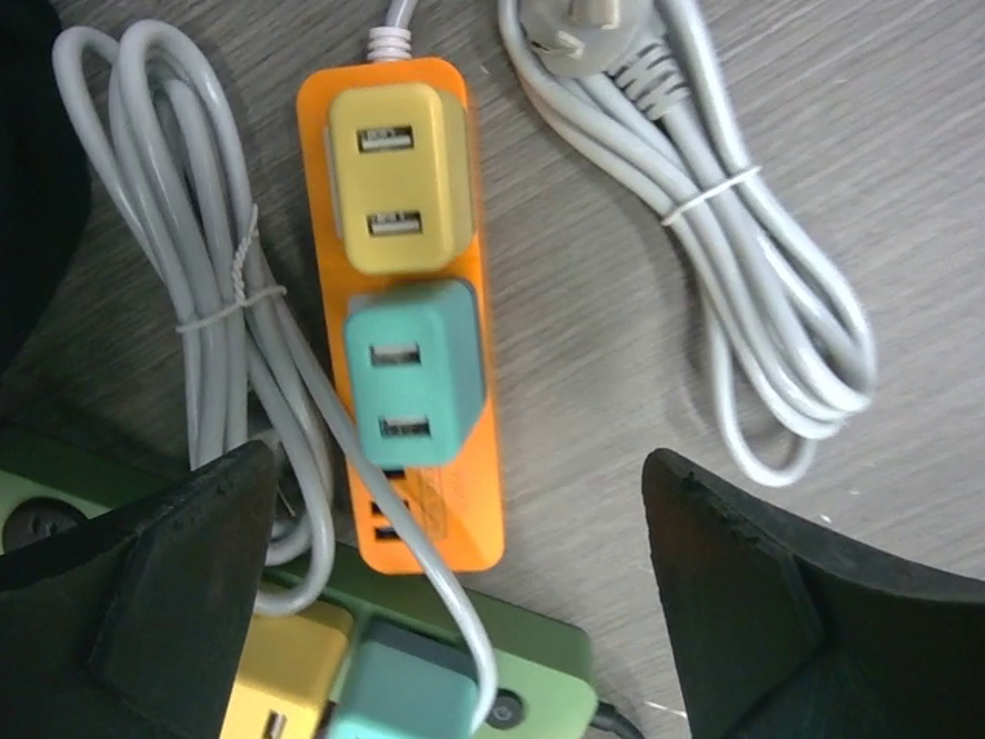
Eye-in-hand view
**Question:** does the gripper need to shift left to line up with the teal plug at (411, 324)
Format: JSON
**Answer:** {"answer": true}

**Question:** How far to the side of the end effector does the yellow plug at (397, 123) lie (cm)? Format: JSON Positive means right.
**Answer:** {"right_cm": -1.2}

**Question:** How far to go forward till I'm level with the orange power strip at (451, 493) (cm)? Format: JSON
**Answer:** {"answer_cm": 2.6}

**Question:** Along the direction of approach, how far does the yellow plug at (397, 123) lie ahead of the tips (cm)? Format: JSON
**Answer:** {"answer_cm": 4.9}

